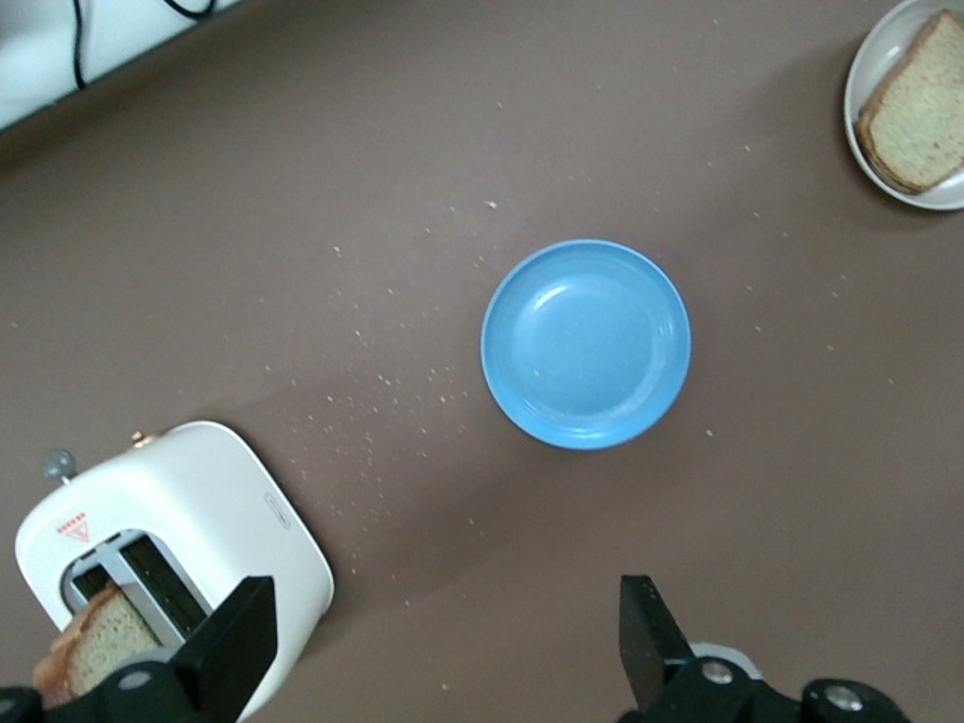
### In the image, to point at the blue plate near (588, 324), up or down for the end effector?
Up.

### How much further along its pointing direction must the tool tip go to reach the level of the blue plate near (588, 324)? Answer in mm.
Roughly 408 millimetres.

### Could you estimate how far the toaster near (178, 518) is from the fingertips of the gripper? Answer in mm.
Roughly 339 millimetres.

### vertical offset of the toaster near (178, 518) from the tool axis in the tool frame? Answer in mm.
Down: 70 millimetres.

